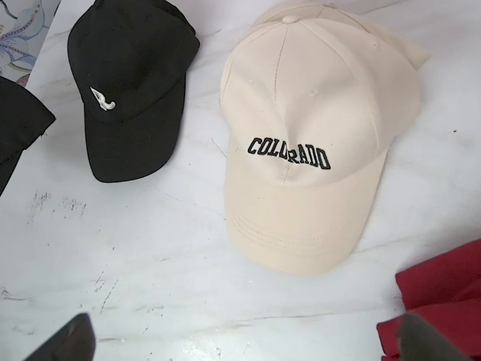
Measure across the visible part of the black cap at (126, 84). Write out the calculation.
Physical size ~ 14.4 cm
Edge pixels: (80, 94), (185, 73)
Size in the image = sqrt((185 - 80)**2 + (94 - 73)**2) = 107 px
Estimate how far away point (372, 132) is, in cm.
26.1
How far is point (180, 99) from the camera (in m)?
0.427
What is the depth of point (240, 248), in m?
0.332
